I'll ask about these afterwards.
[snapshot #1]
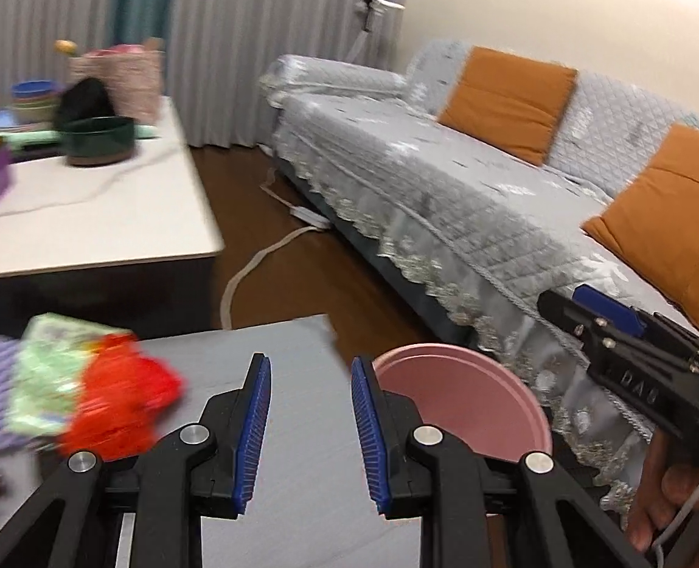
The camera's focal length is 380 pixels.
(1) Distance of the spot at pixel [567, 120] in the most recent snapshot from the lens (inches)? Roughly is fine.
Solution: It's 43 in away.
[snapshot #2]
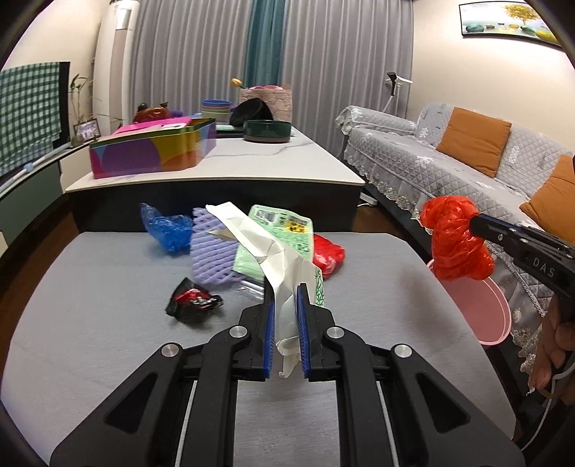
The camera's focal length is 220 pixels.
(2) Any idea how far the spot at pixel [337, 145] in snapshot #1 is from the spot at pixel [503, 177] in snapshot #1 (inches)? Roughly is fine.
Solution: Around 22 in.
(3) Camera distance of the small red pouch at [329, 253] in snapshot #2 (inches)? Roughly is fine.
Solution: Around 12 in.
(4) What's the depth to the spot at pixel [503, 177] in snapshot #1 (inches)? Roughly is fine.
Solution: I'd estimate 33 in.
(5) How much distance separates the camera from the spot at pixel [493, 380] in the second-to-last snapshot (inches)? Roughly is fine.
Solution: 19 in.
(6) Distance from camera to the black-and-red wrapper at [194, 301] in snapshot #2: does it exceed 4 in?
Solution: Yes.
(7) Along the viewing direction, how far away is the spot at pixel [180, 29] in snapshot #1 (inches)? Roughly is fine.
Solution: I'd estimate 60 in.
